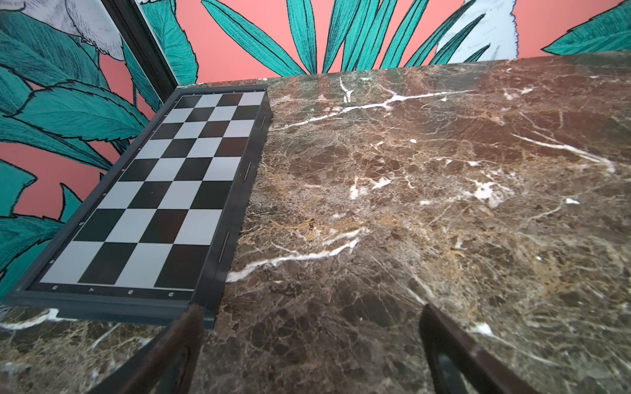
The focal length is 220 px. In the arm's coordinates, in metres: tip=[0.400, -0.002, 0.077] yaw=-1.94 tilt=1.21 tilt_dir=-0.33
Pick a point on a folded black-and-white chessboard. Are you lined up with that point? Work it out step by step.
Folded black-and-white chessboard: at (153, 204)
Where the gripper would land, going straight down: (318, 344)
Error right in the picture ≈ -0.128 m
Error up in the picture ≈ 0.085 m
Picture right, in the arm's axes = (cos(yaw), sin(yaw)) = (cos(-1.94), sin(-1.94)) = (-0.361, -0.933)
Picture up, in the arm's axes = (-sin(yaw), cos(yaw)) = (0.933, -0.361)
Move = error right · picture right + error up · picture up = -0.128 · (-0.361, -0.933) + 0.085 · (0.933, -0.361) = (0.126, 0.089) m
New position = tip + move = (0.400, -0.002) + (0.126, 0.089) = (0.526, 0.087) m
Distance to move = √(0.126² + 0.089²) = 0.154 m
Lined up (within 0.02 m)? 0.154 ≥ 0.02, so no
